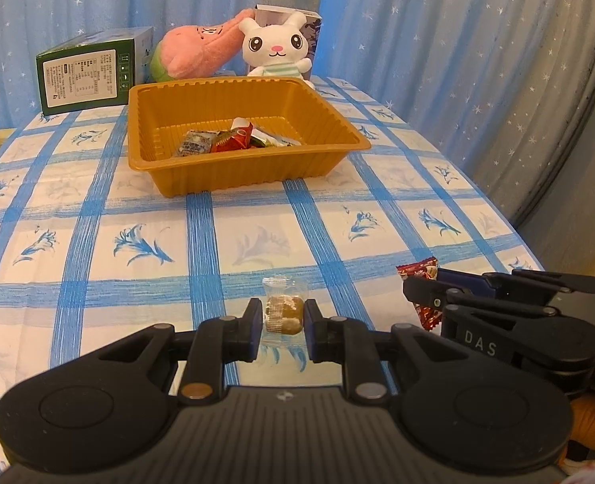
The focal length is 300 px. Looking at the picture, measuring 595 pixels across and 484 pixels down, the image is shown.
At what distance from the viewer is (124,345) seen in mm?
75

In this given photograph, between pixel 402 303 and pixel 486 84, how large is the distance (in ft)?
3.18

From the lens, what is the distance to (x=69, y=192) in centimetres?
26.8

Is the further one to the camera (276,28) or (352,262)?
(276,28)

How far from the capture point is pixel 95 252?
0.751 feet

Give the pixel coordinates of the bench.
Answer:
(92, 228)

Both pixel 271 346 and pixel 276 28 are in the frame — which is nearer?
pixel 271 346

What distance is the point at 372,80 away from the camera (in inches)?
30.51

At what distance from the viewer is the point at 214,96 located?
39.2 centimetres

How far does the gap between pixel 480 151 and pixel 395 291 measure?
3.434 feet

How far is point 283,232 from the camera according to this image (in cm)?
29.8

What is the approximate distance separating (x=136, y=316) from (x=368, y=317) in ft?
0.63

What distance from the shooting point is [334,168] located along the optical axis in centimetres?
40.1

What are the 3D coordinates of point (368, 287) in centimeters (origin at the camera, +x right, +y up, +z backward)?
(6.7, -4.2, -27.1)

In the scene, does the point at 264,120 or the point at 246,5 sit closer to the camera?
the point at 264,120

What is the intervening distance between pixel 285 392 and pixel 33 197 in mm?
375

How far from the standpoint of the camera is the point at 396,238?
12.88 inches

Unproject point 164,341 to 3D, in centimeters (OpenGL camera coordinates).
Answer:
(-4.1, -3.1, -8.1)
